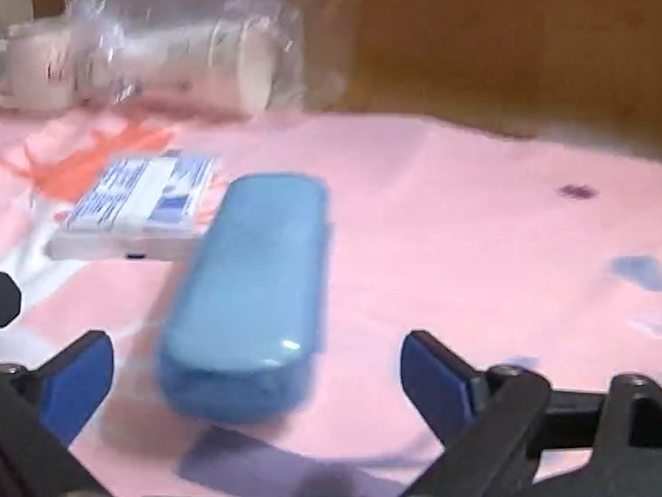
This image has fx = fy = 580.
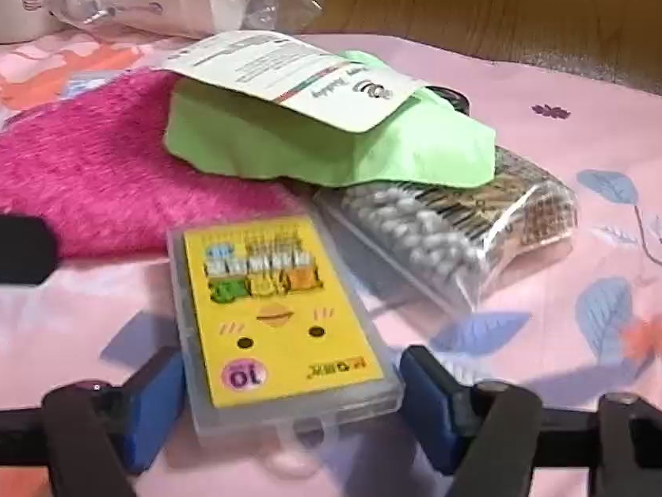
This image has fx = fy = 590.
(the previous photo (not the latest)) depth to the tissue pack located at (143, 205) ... 303 mm.
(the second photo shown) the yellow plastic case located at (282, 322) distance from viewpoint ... 152 mm.
